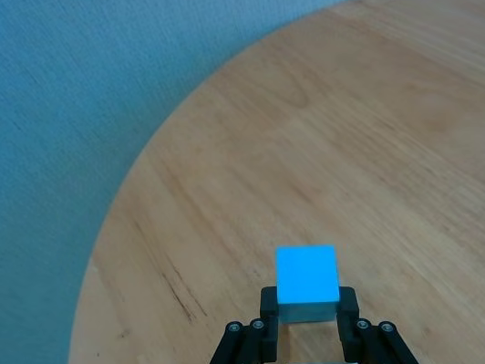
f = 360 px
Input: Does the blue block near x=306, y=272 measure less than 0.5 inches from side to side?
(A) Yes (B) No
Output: (B) No
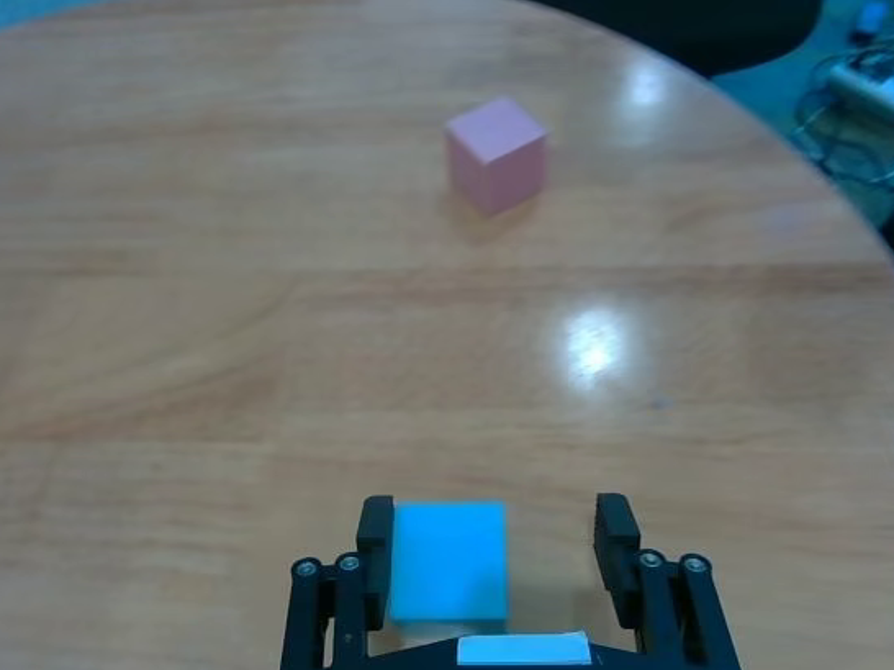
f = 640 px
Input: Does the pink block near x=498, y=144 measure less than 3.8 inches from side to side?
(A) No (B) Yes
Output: (B) Yes
